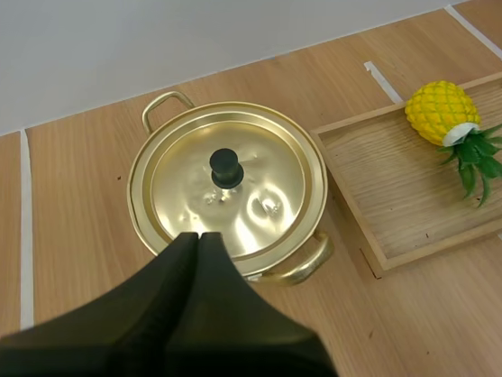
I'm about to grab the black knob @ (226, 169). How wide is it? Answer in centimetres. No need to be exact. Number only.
2

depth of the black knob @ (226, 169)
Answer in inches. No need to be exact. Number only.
11

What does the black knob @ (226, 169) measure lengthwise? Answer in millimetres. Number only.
34

